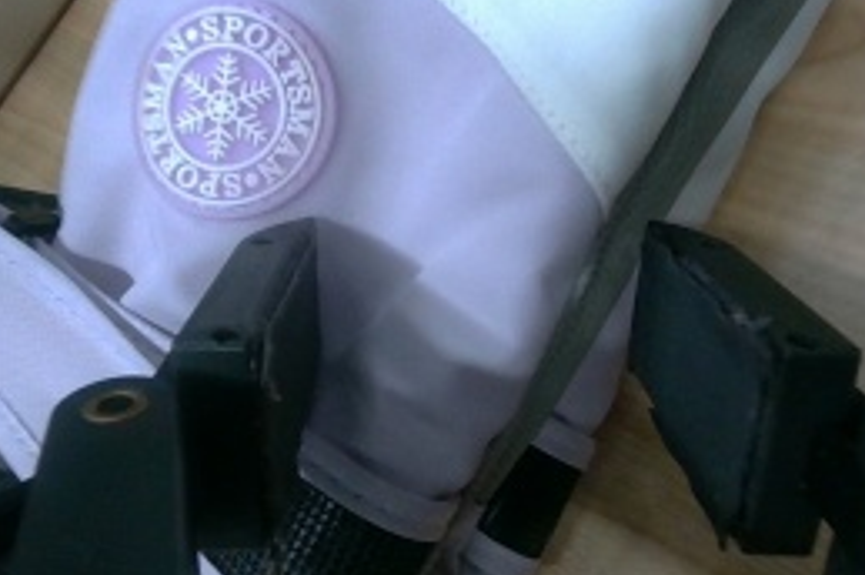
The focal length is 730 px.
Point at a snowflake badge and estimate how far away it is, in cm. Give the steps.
Pixel: (235, 108)
Endpoints: (233, 8), (233, 215)
Size in the image = 215 − 8 = 207 px
Physical size ≈ 3.1 cm
Distance from the camera = focal length × physical size / size in the image = 730 × 3.1 / 207 = 10.9 cm
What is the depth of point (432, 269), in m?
0.095
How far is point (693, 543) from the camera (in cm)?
11.6
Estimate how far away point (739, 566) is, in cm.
11.1
